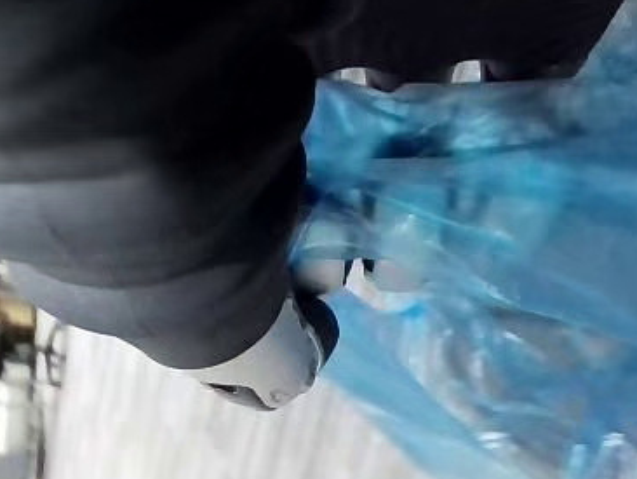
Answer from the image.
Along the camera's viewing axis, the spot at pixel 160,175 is seven centimetres out.
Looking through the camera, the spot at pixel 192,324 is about nine centimetres away.
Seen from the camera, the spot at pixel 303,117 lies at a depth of seven centimetres.
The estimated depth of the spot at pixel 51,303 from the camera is nine centimetres.
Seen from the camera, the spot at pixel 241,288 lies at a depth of nine centimetres.
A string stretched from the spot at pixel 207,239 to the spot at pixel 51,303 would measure four centimetres.
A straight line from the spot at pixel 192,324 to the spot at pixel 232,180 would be three centimetres long.
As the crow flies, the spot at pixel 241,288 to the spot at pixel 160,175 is three centimetres.
